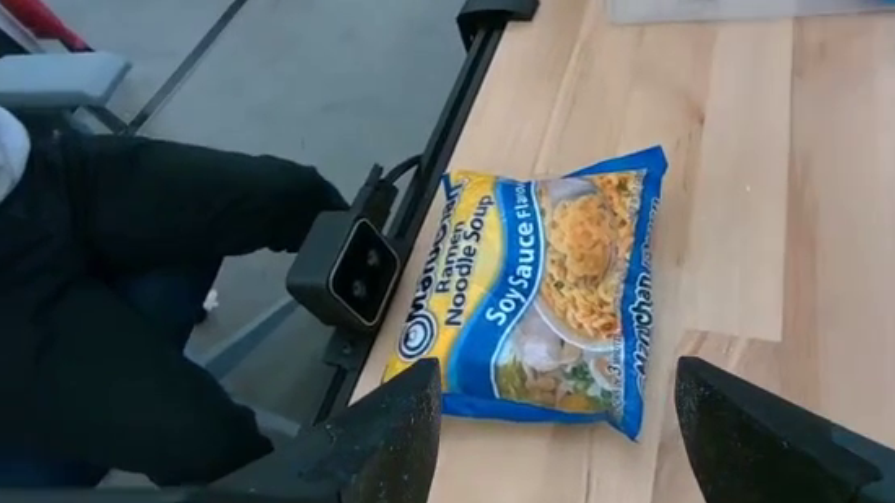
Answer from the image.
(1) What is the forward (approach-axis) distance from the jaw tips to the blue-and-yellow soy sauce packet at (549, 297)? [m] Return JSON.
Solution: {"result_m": 0.114}
